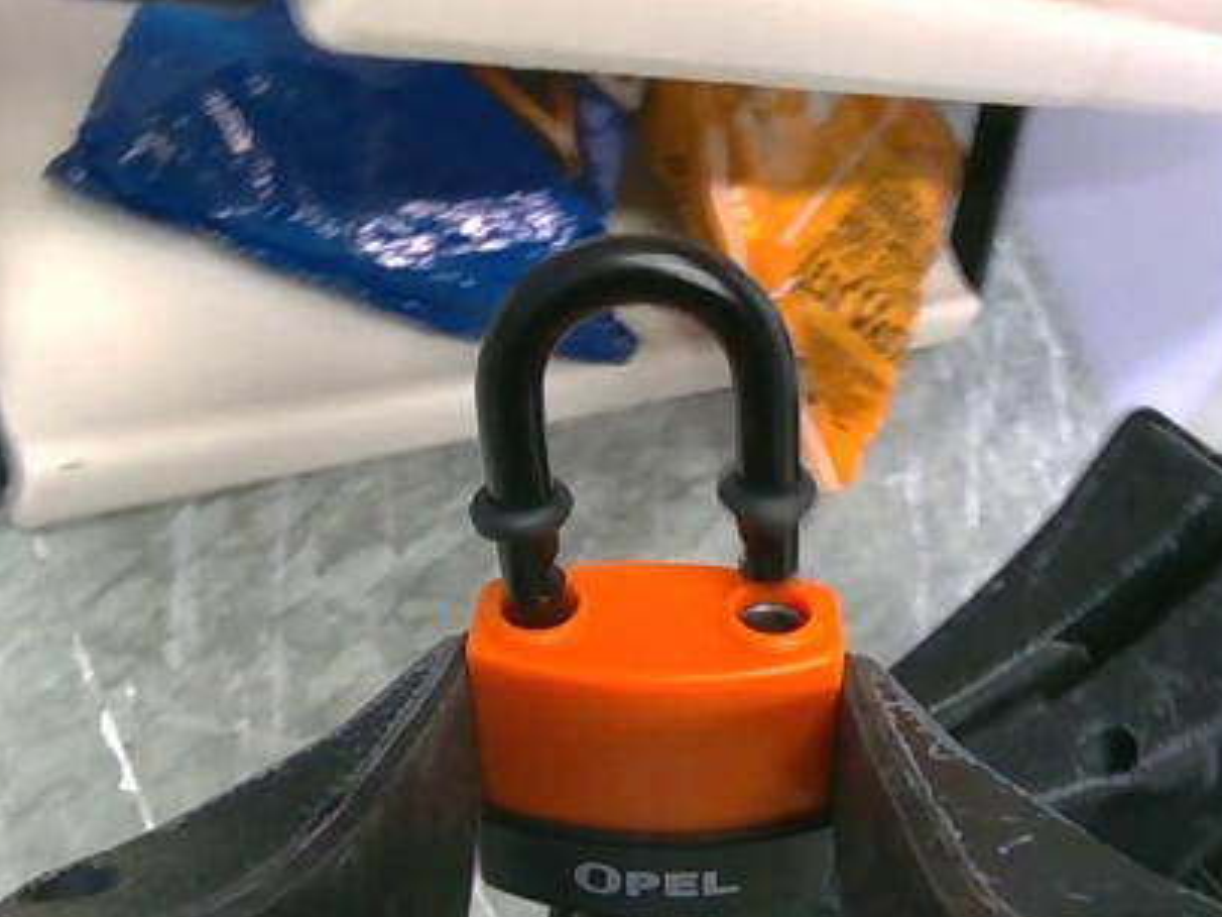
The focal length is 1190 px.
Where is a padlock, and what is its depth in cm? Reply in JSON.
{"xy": [657, 703], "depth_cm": 12.5}
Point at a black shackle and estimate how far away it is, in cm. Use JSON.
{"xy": [597, 273], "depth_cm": 10.8}
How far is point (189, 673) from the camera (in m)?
0.329
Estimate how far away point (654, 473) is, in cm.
46.7
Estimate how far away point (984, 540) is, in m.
0.598
